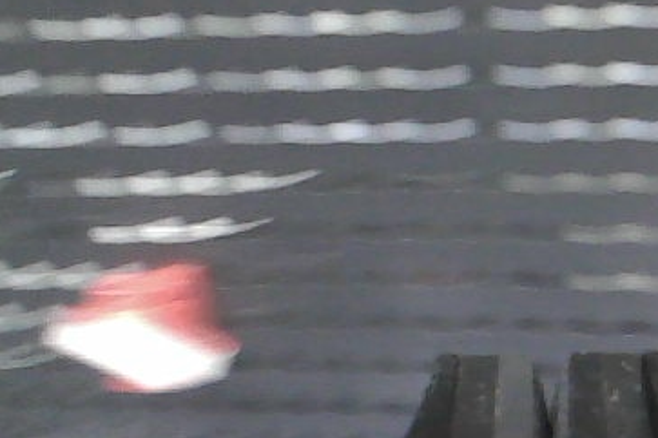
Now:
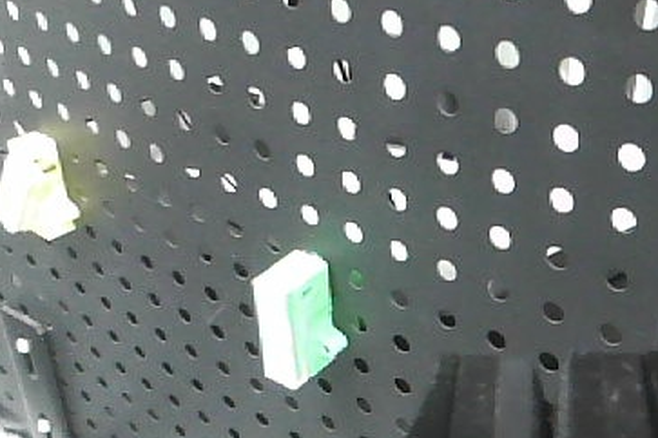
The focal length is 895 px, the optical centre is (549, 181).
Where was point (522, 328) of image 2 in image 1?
[99, 206]
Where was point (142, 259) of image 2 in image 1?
out of view
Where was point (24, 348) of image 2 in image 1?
out of view
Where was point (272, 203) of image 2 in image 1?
out of view
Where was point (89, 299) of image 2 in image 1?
out of view
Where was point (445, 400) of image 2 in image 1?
on the gripper
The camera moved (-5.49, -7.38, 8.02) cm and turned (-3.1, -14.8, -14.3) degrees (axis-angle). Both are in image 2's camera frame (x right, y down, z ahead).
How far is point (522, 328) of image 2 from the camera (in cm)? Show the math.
Match in image 1: (99, 206)
Lens distortion: small
Without the rotation = (99, 206) rotated by (3.1, 14.8, 14.3) degrees = (370, 82)
Disparity in y = 82 - 328 = -246 px
Pixels from centre = 82 - 181 = -99 px
Depth = (focal length · move down - pixels from centre · move ahead) / disparity = (895 · (-7.38) - (-99) · 8.02) / (-246) = (-6605.1 - (-793.98)) / (-246) = -5811.12 / (-246) = 23.6 cm
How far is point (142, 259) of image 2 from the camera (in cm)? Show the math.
Match in image 1: out of view, so can't triangulate
Depth by eye ≈ 31.9 cm
